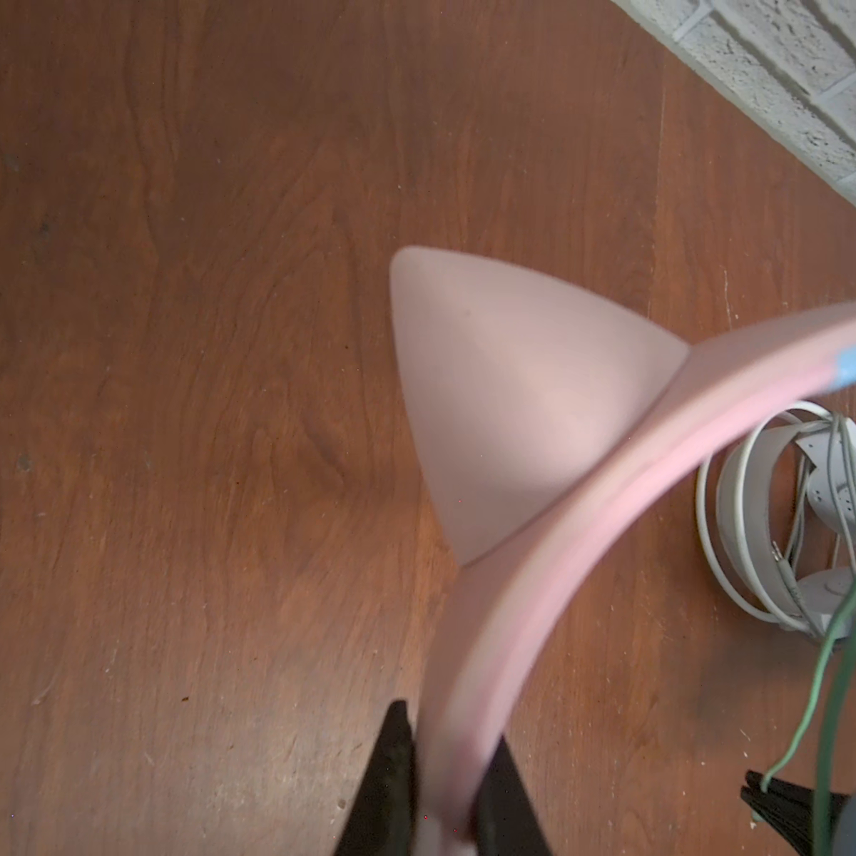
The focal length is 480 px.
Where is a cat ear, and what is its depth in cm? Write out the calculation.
Pixel: (536, 369)
Edge pixels: (396, 255), (588, 470)
Span in the image = sqrt((588 - 396)**2 + (470 - 255)**2) = 288 px
True span ~ 4.4 cm
Depth = focal length * true span / span in the image = 480 * 4.4 / 288 = 7.3 cm
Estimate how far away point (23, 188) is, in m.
0.201
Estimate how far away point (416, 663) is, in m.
0.272
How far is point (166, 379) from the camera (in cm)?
22.1
